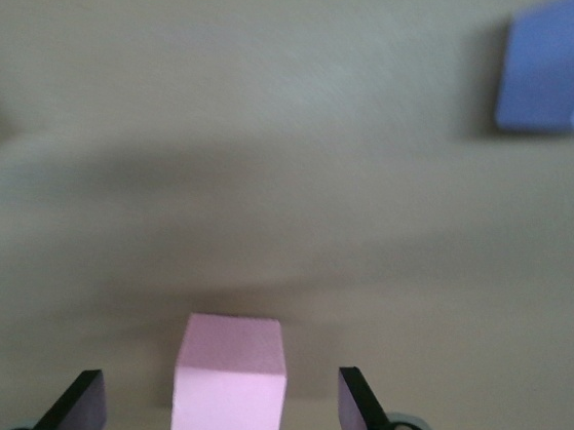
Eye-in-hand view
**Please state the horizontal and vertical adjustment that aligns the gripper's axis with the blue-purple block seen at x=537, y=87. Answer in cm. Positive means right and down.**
[16, -13]

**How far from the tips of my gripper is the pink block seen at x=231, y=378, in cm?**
5

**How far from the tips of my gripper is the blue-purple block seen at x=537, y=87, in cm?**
21

